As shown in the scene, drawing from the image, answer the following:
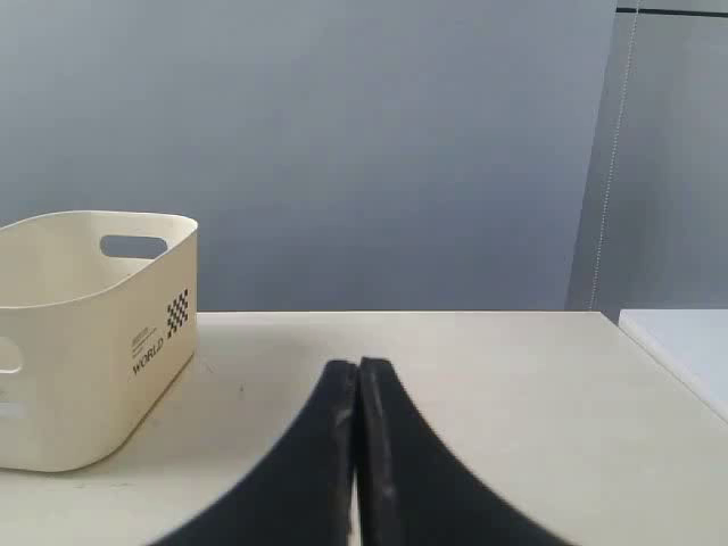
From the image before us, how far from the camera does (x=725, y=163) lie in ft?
3.12

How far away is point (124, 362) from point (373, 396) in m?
0.39

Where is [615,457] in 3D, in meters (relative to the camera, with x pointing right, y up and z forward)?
(0.204, -0.168, 0.455)

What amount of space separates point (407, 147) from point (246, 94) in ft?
0.87

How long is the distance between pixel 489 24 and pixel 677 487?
666mm

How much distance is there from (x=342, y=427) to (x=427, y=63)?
0.84 metres

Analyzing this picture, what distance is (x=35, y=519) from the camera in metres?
0.38

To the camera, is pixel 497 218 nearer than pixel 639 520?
No

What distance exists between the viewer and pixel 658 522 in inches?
15.40

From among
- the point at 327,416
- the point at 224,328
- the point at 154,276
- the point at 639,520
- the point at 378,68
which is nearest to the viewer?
the point at 327,416

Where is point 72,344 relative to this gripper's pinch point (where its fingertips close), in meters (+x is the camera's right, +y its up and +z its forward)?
(-0.197, -0.033, 0.265)

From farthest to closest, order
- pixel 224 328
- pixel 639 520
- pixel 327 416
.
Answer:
1. pixel 224 328
2. pixel 639 520
3. pixel 327 416

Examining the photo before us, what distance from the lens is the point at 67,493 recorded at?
406mm

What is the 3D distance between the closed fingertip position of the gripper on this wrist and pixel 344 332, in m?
0.53

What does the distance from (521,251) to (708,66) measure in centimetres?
40.6

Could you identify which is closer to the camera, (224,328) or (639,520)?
(639,520)

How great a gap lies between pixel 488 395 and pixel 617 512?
15.5cm

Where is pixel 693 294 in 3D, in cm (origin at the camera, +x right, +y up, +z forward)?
(60.1, -8.1, 102.8)

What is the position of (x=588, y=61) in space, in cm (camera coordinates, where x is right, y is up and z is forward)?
(34.8, 28.8, 87.0)

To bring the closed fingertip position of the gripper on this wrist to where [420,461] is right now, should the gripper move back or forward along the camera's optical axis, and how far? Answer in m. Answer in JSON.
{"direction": "back", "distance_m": 0.042}

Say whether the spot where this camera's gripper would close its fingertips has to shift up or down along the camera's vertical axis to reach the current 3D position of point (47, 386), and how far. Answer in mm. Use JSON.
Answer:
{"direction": "down", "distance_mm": 62}

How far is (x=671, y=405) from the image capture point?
52.5 cm

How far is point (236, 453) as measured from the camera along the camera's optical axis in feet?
1.48

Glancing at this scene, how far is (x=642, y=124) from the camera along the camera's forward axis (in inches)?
36.10

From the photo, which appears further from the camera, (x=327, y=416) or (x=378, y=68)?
(x=378, y=68)

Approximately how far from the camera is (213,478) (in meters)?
0.42

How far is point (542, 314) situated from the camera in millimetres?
706
